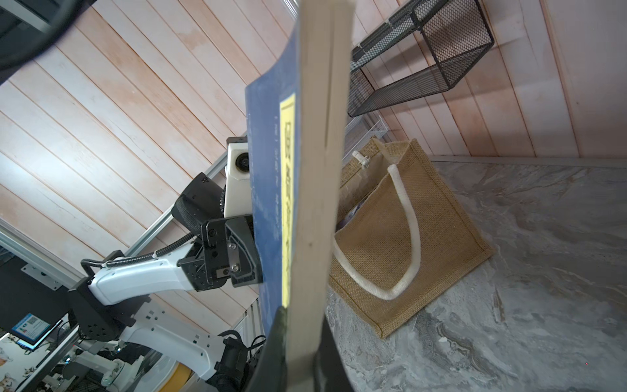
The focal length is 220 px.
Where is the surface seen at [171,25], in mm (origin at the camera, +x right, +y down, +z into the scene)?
(-380, -458, 643)

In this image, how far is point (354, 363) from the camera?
1.406 feet

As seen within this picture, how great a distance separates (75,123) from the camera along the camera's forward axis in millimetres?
614

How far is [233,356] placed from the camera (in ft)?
1.54

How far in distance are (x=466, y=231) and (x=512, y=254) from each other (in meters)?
0.07

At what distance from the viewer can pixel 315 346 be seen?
0.07 meters

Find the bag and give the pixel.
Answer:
[407, 237]

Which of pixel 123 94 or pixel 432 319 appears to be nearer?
pixel 432 319

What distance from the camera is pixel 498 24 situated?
0.39 m

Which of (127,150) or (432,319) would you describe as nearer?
(432,319)

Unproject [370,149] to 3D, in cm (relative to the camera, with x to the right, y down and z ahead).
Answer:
(15.5, -9.3, 49.6)

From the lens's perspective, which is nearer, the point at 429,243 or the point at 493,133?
the point at 429,243

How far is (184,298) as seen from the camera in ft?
2.56

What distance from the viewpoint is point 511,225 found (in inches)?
15.65

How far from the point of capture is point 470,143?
22.85 inches

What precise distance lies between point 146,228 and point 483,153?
38.93 inches

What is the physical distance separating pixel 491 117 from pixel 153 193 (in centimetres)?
92.8

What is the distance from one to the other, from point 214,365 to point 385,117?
81.9 cm
